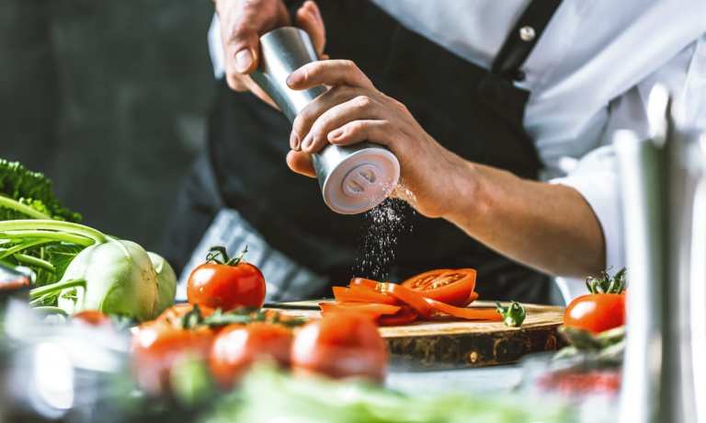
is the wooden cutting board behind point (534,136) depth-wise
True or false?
false

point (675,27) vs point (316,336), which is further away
It's point (675,27).

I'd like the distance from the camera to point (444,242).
5.4 ft or so.

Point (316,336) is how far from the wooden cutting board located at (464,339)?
Around 0.9 ft, point to point.

